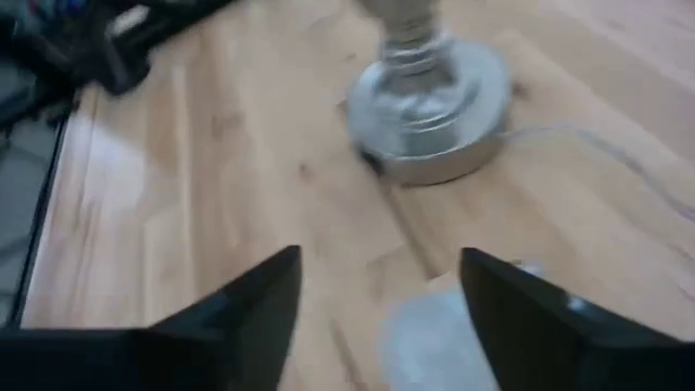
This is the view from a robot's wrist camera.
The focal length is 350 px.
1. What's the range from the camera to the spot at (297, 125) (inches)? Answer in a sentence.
The distance between the lens and the spot at (297, 125) is 13.8 inches.
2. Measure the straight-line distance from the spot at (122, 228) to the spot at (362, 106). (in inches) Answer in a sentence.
Going straight from the spot at (122, 228) to the spot at (362, 106) covers 10.7 inches.
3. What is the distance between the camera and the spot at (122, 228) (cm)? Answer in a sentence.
The distance between the lens and the spot at (122, 228) is 35.5 centimetres.
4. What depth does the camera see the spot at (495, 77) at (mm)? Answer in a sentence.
Along the camera's viewing axis, the spot at (495, 77) is 264 millimetres out.
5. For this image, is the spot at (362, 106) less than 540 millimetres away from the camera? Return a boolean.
true
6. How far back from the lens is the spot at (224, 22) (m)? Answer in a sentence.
Measured from the camera, the spot at (224, 22) is 0.512 metres away.
